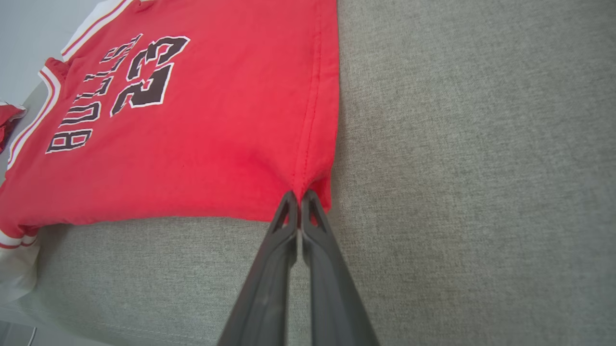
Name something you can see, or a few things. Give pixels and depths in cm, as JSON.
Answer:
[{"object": "garment", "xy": [193, 120], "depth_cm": 16.4}]

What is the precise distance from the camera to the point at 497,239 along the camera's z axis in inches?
3.85

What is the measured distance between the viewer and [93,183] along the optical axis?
0.176 metres

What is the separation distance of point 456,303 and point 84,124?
0.306 metres

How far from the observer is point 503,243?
0.097m

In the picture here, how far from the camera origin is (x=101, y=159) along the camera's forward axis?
0.599ft

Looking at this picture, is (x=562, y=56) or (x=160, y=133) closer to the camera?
(x=562, y=56)

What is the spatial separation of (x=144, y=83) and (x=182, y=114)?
66 mm

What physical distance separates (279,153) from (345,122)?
42 millimetres

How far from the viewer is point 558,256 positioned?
8.9 centimetres

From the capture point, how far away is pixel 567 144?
0.317 feet

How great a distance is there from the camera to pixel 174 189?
15.2 cm

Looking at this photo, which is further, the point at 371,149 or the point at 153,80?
the point at 153,80

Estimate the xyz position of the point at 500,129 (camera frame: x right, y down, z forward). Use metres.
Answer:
(0.091, -0.020, 0.109)

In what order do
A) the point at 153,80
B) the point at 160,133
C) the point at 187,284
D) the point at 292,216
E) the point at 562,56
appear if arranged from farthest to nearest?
the point at 153,80
the point at 160,133
the point at 187,284
the point at 562,56
the point at 292,216

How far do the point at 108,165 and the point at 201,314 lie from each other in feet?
0.438

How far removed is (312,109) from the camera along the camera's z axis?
136 millimetres

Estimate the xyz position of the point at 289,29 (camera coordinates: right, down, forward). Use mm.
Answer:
(-12, -103, 170)
